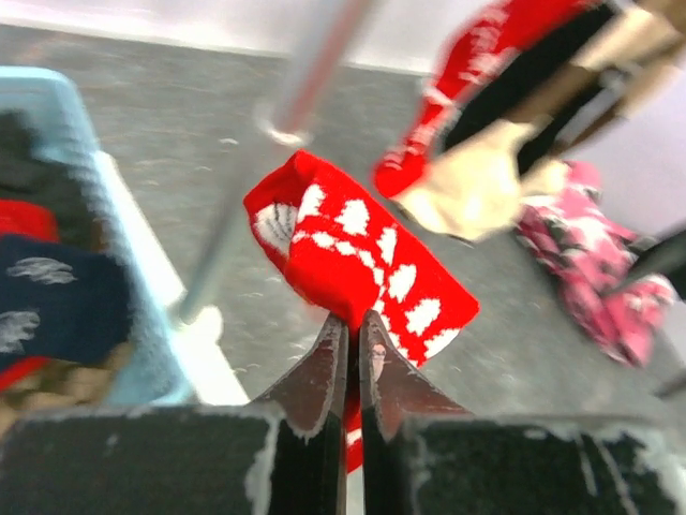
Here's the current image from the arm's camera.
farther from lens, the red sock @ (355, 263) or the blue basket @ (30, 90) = The blue basket.
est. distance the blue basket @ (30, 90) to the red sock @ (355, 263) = 37.6 centimeters.
